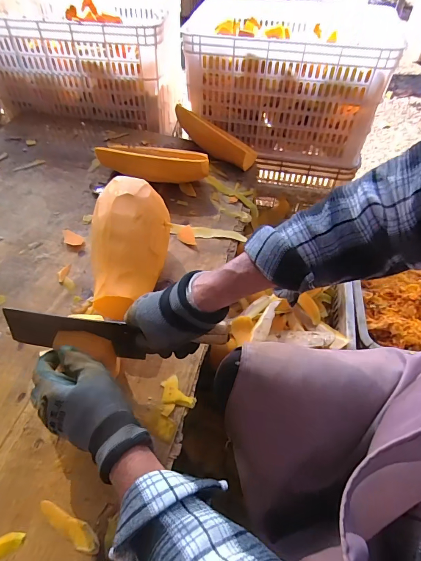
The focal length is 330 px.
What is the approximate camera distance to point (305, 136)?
918 millimetres

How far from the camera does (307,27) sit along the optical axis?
1150 mm

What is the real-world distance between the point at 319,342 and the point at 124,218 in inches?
15.98

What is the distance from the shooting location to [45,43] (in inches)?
33.24

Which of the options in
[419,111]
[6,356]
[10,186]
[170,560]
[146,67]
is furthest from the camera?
[419,111]

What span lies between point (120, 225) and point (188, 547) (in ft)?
1.333

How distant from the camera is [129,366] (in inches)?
19.05

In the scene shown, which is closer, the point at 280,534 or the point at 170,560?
the point at 170,560

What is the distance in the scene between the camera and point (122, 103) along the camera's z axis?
0.933 meters

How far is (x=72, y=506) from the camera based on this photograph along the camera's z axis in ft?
1.184

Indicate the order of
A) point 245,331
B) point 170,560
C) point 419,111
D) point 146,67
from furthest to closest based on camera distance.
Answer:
point 419,111
point 146,67
point 245,331
point 170,560

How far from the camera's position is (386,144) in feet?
5.106

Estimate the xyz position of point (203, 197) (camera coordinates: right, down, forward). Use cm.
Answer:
(-1.6, -18.2, 75.9)

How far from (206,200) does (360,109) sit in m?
0.445

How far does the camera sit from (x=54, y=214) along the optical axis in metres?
0.694

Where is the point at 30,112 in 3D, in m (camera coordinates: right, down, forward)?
(-0.480, -0.443, 0.901)

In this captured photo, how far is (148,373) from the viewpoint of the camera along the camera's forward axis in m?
0.478

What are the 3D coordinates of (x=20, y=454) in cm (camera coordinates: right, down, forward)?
(-23.5, 21.7, 39.3)

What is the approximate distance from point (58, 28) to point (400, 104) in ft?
5.499

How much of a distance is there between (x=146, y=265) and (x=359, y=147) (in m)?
0.714

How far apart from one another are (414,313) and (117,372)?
2.049 feet

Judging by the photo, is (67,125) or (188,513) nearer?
(188,513)

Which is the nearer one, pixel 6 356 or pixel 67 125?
pixel 6 356
